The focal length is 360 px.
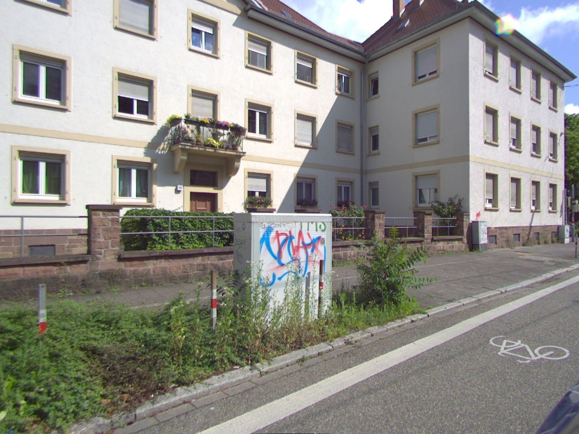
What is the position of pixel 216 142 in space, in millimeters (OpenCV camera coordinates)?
(-2801, -2735, 13720)

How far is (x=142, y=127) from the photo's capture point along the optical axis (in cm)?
1315

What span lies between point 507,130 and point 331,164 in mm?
8765

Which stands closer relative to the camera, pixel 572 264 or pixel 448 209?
pixel 572 264

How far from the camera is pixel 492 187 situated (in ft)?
55.6

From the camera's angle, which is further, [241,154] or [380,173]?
[380,173]

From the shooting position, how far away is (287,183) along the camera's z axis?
17.1m

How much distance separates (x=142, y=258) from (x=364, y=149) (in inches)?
608

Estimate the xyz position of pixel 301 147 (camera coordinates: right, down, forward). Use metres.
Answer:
(0.62, -3.29, 17.56)

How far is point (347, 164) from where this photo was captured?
1944 centimetres

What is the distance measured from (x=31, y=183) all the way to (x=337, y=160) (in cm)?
1322

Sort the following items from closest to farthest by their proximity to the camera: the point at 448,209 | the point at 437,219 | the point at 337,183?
1. the point at 448,209
2. the point at 437,219
3. the point at 337,183

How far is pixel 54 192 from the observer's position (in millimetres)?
11753

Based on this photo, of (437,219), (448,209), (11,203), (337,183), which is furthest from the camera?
(337,183)

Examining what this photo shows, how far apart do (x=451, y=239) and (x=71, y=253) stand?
13169mm

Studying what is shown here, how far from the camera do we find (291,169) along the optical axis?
17.2m

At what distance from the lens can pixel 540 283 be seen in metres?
8.96

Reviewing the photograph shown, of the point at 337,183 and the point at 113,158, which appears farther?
the point at 337,183

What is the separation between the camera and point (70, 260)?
659 cm

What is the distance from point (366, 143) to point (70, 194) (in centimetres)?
1466

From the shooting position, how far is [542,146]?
66.5 ft

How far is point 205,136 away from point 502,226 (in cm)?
1426

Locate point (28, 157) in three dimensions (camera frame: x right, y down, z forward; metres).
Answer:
(-8.15, -1.80, 11.26)
